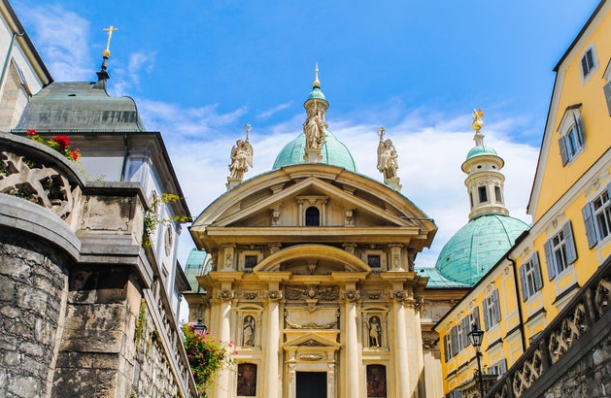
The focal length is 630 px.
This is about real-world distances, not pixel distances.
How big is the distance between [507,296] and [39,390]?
68.7ft

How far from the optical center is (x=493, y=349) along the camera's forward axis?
2603cm

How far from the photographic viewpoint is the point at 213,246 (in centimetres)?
3037

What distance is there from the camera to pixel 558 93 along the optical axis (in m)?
21.0

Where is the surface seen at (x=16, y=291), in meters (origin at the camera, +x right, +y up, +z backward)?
(-3.10, -0.99, -6.78)

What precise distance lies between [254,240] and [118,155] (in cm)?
1079

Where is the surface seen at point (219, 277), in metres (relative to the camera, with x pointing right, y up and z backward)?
(-3.97, -3.59, -28.94)

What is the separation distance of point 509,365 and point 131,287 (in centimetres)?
1951

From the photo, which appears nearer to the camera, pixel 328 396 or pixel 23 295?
pixel 23 295

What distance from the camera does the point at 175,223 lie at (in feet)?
77.6

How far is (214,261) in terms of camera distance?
30420 mm

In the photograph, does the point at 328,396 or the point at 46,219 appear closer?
the point at 46,219

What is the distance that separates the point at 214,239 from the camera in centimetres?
2987

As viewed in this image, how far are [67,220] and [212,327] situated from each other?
2199 centimetres

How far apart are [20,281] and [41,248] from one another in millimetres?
451

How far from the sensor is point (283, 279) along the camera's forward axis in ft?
94.4

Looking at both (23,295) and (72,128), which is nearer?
(23,295)

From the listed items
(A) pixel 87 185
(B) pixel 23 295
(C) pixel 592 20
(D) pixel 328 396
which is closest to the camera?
(B) pixel 23 295

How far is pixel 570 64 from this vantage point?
66.3ft

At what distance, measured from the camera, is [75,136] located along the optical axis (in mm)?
19924

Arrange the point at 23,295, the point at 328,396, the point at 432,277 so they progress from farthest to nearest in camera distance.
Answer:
1. the point at 432,277
2. the point at 328,396
3. the point at 23,295

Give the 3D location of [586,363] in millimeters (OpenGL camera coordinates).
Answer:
(4315, -2531, -9584)

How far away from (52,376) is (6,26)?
51.6 feet
